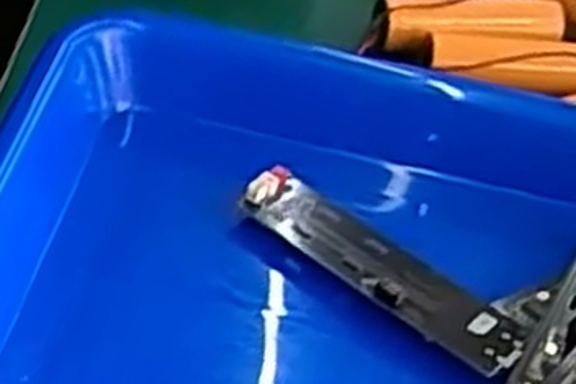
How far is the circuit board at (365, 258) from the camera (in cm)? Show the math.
Endpoints: (248, 183), (516, 360)
Actual size: about 9.1 cm
Apparent size = sqrt((516 - 248)^2 + (360 - 183)^2) = 321 px
Focal length: about 1220 px
Depth = focal length * actual size / apparent size = 1220 * 9.1 / 321 = 34.6 cm
